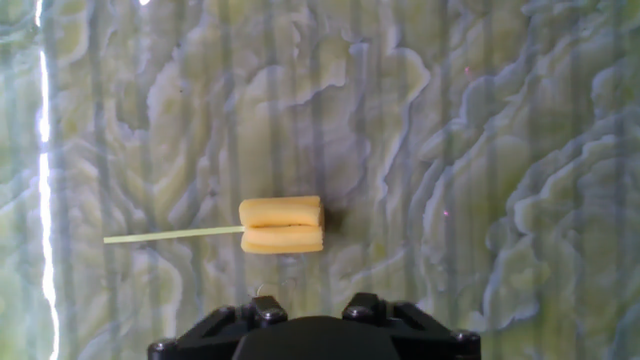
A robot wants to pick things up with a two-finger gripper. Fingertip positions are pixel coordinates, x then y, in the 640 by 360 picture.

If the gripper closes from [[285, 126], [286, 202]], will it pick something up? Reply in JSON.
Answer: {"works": false, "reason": "finger_hits_object"}

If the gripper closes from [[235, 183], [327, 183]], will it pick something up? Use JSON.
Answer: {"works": false, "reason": "slips"}

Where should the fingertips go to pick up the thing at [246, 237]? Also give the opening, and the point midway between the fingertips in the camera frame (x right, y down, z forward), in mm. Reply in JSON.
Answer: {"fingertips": [[280, 184], [284, 259]], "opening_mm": 68, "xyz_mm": [-37, 42, 407]}

